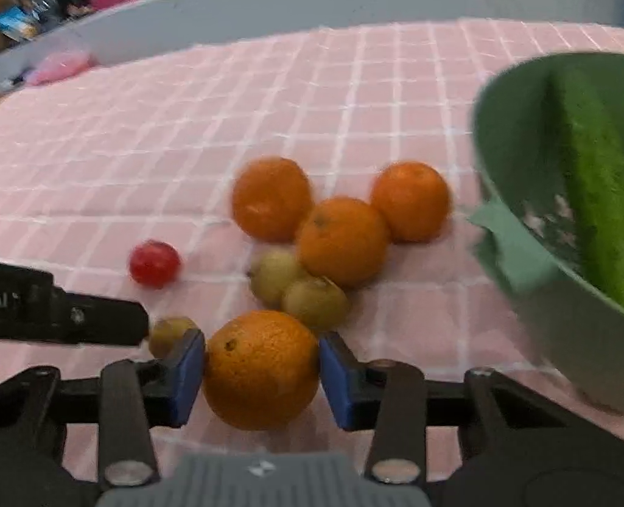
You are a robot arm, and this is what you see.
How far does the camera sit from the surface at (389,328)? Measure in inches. Roughly 8.0 in.
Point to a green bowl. (551,310)
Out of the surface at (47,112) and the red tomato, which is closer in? The red tomato, by the look of it.
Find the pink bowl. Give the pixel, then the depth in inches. I don't see any pink bowl in this image.
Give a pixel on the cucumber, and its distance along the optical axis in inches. (602,201), 6.4 in
